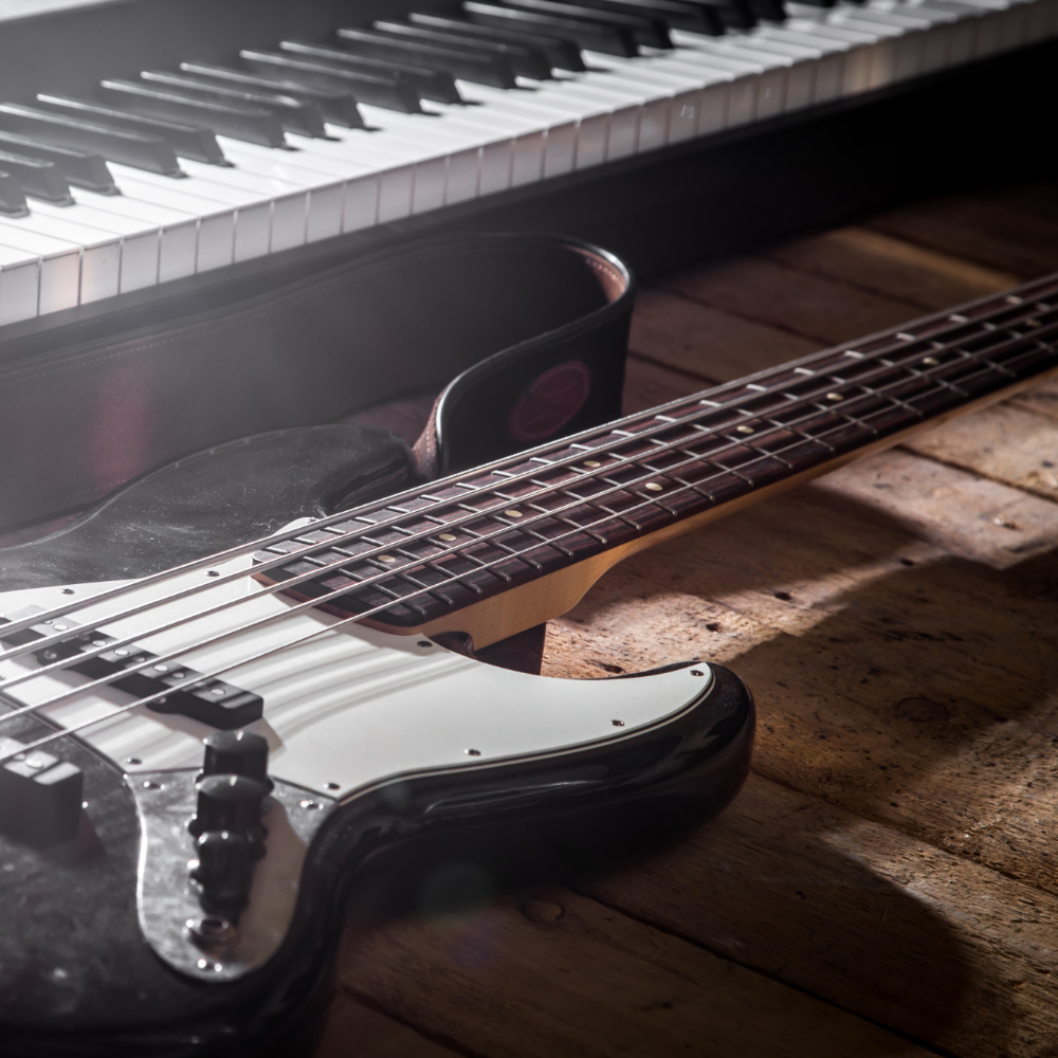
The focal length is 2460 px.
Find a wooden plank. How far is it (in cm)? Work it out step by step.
Position in the image: (791, 298)
Endpoints: (661, 279), (922, 314)
Size in the image = √((922 - 661)² + (314 - 279)²) = 263 px
Physical size ≈ 14.0 cm
Distance from the camera = focal length · physical size / size in the image = 2460 · 14.0 / 263 = 131.0 cm
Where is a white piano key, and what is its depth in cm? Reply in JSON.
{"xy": [60, 237], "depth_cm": 94.0}
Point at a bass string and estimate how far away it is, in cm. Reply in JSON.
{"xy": [108, 644], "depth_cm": 77.0}
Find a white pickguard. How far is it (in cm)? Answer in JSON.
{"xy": [309, 683], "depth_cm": 77.0}
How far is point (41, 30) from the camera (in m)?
1.09
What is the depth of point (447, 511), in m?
0.87
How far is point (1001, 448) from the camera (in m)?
1.14
